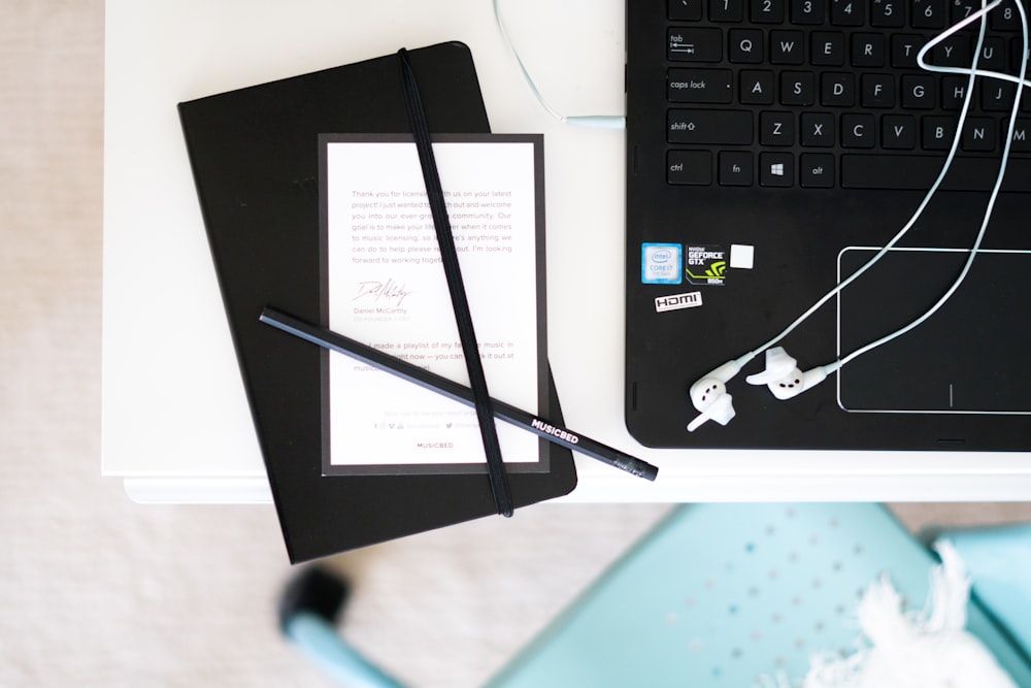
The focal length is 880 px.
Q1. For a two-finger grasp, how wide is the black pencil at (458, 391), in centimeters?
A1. 0.6cm.

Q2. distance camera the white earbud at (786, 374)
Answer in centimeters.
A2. 39.0cm.

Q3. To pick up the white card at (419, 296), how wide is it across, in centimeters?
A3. 9.8cm.

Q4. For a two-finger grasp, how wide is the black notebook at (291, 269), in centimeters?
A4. 15.0cm.

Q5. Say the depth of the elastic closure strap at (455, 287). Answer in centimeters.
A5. 39.5cm.

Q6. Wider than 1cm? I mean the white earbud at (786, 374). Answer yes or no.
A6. Yes.

